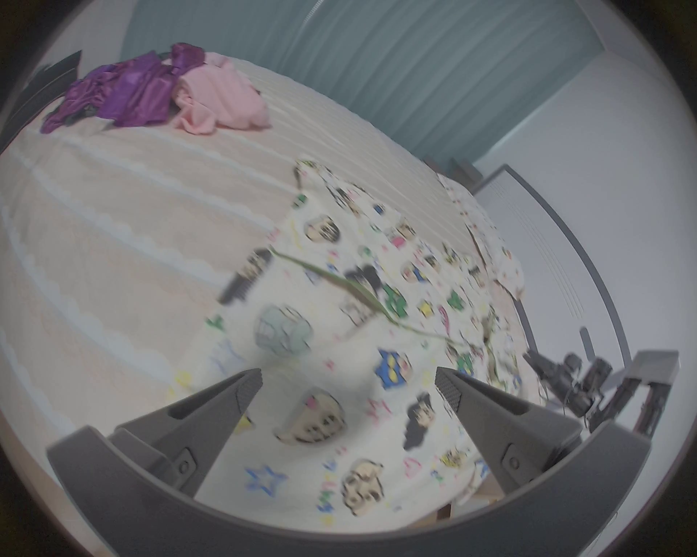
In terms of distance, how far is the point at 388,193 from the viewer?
405 millimetres

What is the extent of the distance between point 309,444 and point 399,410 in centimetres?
9.2

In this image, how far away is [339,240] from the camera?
216mm

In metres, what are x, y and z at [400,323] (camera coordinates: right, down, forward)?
(0.062, 0.052, 0.209)

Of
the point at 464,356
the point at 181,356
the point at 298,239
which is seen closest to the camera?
the point at 181,356

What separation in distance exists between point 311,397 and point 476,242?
819mm

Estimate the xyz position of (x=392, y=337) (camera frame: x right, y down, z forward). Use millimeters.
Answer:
(49, 62, 192)

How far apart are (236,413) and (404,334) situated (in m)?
0.182

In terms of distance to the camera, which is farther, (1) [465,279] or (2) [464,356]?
(1) [465,279]

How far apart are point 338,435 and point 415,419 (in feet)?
0.303

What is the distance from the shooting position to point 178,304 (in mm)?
105

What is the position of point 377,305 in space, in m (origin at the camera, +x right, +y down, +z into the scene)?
(0.032, 0.029, 0.196)

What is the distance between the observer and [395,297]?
233 mm

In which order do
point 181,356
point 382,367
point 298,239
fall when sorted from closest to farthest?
point 181,356 → point 382,367 → point 298,239

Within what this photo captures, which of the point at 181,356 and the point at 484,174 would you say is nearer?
the point at 181,356

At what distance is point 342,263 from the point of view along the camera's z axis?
0.192 m

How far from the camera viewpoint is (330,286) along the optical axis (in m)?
0.192

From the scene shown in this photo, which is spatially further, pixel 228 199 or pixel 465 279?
pixel 465 279

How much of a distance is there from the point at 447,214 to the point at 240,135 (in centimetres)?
69.8

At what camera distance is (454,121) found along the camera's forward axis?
105.6 cm

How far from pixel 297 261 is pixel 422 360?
178 millimetres

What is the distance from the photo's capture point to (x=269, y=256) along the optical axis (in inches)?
6.49

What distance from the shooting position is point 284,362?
5.12 inches
